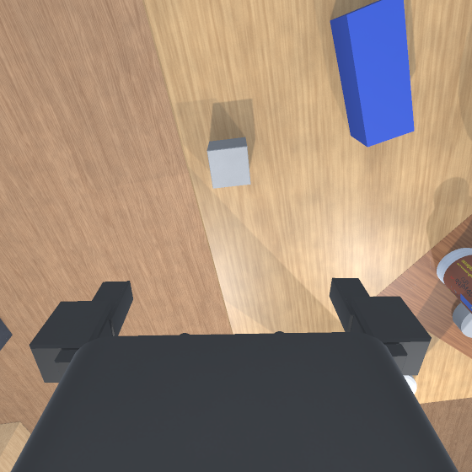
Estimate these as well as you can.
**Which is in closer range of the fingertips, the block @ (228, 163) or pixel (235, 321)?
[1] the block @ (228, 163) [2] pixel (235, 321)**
1

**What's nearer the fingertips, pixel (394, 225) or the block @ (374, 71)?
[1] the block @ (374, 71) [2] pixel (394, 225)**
1

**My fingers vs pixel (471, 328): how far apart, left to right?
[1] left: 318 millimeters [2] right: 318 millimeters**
2

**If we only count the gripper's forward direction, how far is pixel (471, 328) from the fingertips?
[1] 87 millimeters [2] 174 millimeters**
2

